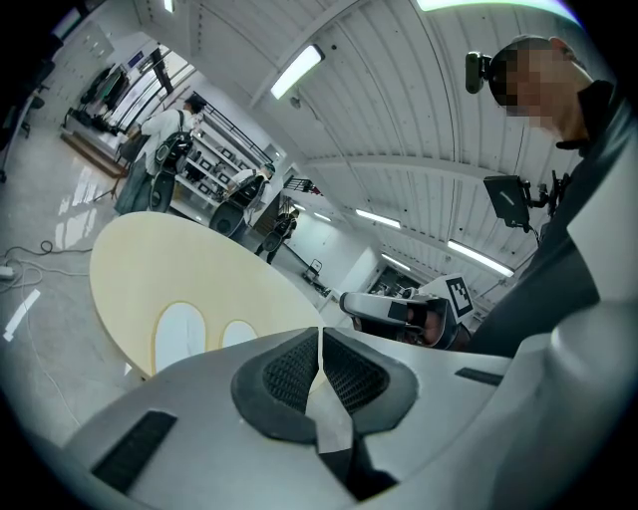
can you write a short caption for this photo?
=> a gripper's-eye view of a bright workshop, with a person standing close by and others working in the background.
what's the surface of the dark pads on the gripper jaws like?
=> they're covered in a fine, bumpy grid-like texture.
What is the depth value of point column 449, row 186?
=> roughly 1.77 m
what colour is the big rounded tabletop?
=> it's a pale cream or light yellow.
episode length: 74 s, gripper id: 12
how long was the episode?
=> 74 seconds
